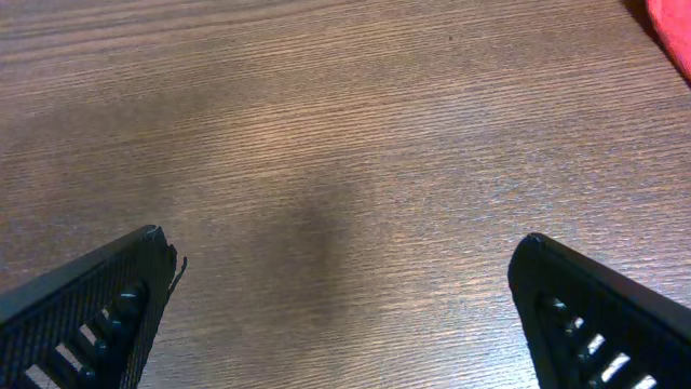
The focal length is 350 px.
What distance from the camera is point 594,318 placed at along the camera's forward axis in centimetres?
6.8

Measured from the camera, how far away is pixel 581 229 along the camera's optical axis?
0.577 ft

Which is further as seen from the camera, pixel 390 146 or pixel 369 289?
pixel 390 146

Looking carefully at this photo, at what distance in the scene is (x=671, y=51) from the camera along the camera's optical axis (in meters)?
0.203

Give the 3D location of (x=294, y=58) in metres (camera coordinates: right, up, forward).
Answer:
(-0.031, 0.086, 0.224)

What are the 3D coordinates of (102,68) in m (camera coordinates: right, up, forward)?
(-0.161, 0.083, 0.233)

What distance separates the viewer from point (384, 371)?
0.161 m

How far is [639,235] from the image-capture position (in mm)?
173

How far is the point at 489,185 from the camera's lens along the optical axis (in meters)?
0.187

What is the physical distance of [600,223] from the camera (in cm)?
17.6

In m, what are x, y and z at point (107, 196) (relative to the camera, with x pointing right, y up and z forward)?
(-0.135, -0.002, 0.200)

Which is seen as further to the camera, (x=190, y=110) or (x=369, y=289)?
(x=190, y=110)

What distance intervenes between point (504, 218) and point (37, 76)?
0.309 metres

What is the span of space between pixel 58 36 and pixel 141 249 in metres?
0.255

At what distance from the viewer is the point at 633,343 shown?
6.0cm

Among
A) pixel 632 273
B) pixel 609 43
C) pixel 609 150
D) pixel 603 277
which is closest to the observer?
pixel 603 277

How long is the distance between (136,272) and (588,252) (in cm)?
19.3

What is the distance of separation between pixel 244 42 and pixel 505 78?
0.550ft

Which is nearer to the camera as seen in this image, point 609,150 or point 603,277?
point 603,277

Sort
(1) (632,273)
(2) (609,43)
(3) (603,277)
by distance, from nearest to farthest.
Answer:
1. (3) (603,277)
2. (1) (632,273)
3. (2) (609,43)

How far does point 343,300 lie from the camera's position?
0.172 meters

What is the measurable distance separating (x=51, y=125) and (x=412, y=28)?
0.239 m

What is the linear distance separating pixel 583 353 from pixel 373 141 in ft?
0.478
